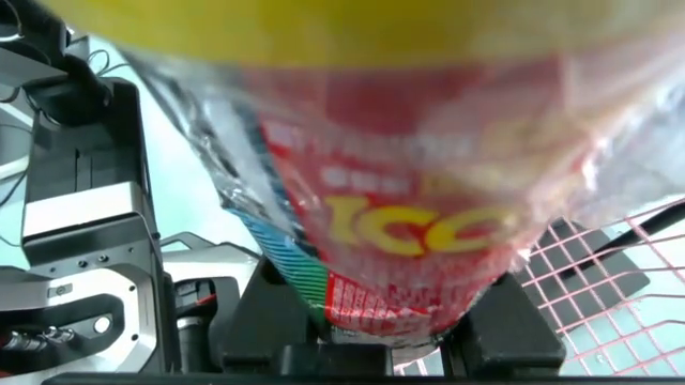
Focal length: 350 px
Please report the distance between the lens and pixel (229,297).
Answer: 28.9 inches
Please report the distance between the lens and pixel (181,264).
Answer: 30.1 inches
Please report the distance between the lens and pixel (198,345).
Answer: 26.9 inches
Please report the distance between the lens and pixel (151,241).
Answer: 16.8 inches
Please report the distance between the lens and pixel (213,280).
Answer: 29.5 inches
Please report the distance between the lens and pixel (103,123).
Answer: 19.6 inches
